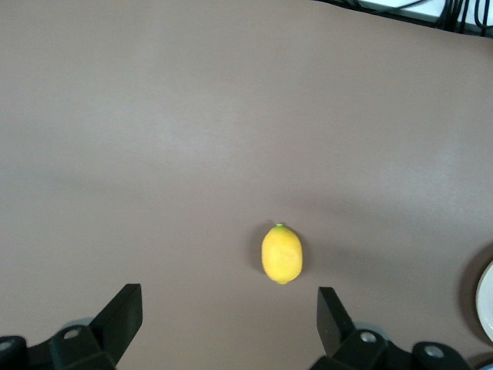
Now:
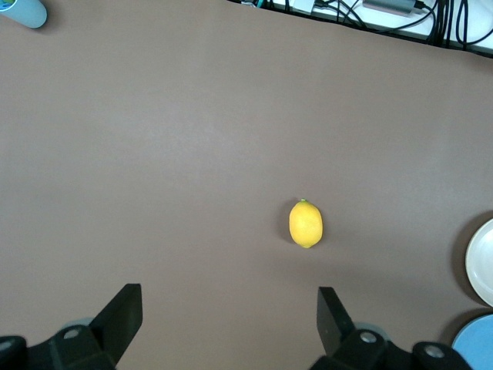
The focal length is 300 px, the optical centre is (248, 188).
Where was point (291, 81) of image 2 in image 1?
[266, 75]
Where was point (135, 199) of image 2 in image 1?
[78, 220]
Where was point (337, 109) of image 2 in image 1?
[323, 111]
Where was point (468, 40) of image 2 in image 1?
[489, 23]
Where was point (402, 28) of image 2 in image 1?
[406, 8]
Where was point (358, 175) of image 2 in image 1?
[348, 193]
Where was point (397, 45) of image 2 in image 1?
[398, 30]
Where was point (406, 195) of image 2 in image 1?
[406, 217]
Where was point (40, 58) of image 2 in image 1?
out of view
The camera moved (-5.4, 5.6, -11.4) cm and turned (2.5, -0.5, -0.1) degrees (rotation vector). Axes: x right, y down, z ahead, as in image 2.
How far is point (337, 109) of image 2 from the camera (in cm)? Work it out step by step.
In image 1: (323, 111)
Lens distortion: small
Corrected for the turn = (323, 111) rotated by (-2.5, 0.5, 0.1) degrees = (325, 125)
Disparity in y = 125 - 109 = 16 px
Pixels from centre = 125 - 188 = -63 px
Depth = (focal length * move down - pixels from centre * move ahead) / disparity = (300 * 5.6 - (-63) * (-11.4)) / 16 = (1680 - 718.2) / 16 = 961.8 / 16 = 60.1 cm
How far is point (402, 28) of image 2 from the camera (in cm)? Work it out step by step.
In image 1: (406, 8)
Lens distortion: small
Corrected for the turn = (406, 8) rotated by (-2.5, 0.5, 0.1) degrees = (406, 25)
Disparity in x = 406 - 402 = 4 px, too small to triangulate
Depth by eye ~ 59.4 cm
